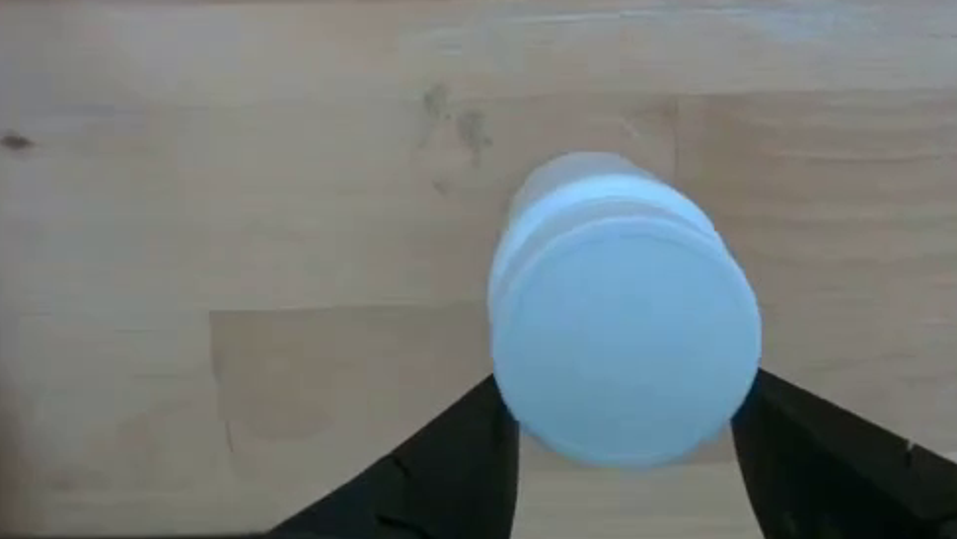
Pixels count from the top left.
### Distance from the end of the fingers to the pill bottle at (626, 332), please. In mm, please. Tell me briefly.
Around 26 millimeters to the pill bottle at (626, 332).

